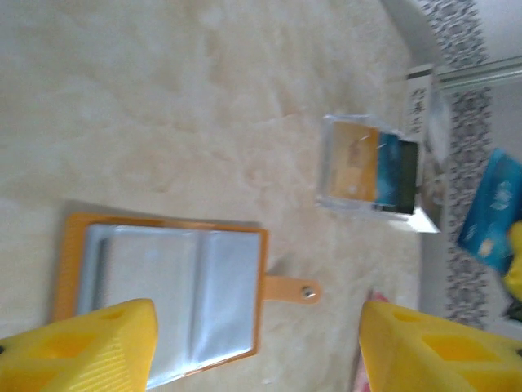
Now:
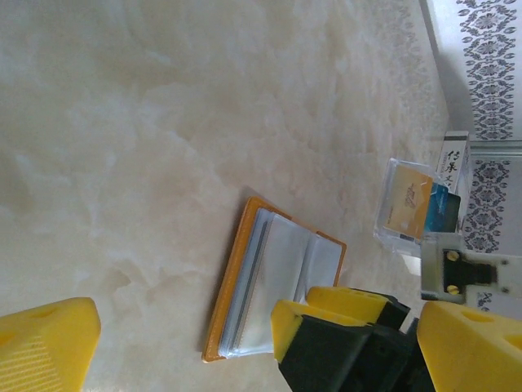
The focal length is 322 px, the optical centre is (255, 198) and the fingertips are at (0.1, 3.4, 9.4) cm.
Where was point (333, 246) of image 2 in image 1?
[245, 237]
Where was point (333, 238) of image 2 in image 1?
[245, 228]
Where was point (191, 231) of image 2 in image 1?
out of view
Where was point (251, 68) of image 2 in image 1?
[32, 47]
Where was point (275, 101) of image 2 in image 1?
[94, 84]
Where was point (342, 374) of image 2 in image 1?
out of view
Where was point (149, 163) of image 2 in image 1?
out of view
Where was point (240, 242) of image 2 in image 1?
[66, 272]
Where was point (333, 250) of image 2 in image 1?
[247, 241]
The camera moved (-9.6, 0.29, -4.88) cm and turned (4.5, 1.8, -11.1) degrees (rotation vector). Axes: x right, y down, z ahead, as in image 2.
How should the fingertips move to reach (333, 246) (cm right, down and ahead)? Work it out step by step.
Match in image 1: (245, 237)
Lens distortion: small
Corrected for the turn = (245, 237) rotated by (-4.5, -1.8, 11.1) degrees = (225, 259)
Parallax in x = 225 - 333 = -108 px
Pixels from centre = 225 - 255 = -30 px
Depth = (focal length × move right - pixels from centre × move ahead) / parallax = (322 × (-9.6) - (-30) × (-4.88)) / (-108) = (-3091.2 - 146.4) / (-108) = -3237.6 / (-108) = 30.0 cm
Right of the camera = (x - centre x) × depth / focal length = (333 - 255) × 30.0 / 322 = 7.3 cm
Down from the camera = (y - centre y) × depth / focal length = (246 - 198) × 30.0 / 322 = 4.5 cm
Offset = (right, down, depth) - fingertips = (7.3, 4.5, 30.0) - (0.1, 3.4, 9.4) = (7.2, 1.1, 20.6) cm
Between the fingers? no
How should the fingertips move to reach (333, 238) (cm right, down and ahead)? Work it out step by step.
Match in image 1: (245, 228)
Lens distortion: small
Corrected for the turn = (245, 228) rotated by (-4.5, -1.8, 11.1) degrees = (227, 250)
Parallax in x = 227 - 333 = -106 px
Pixels from centre = 227 - 255 = -28 px
Depth = (focal length × move right - pixels from centre × move ahead) / parallax = (322 × (-9.6) - (-28) × (-4.88)) / (-106) = (-3091.2 - 136.64) / (-106) = -3227.84 / (-106) = 30.5 cm
Right of the camera = (x - centre x) × depth / focal length = (333 - 255) × 30.5 / 322 = 7.4 cm
Down from the camera = (y - centre y) × depth / focal length = (238 - 198) × 30.5 / 322 = 3.8 cm
Offset = (right, down, depth) - fingertips = (7.4, 3.8, 30.5) - (0.1, 3.4, 9.4) = (7.3, 0.4, 21.1) cm
Between the fingers? no
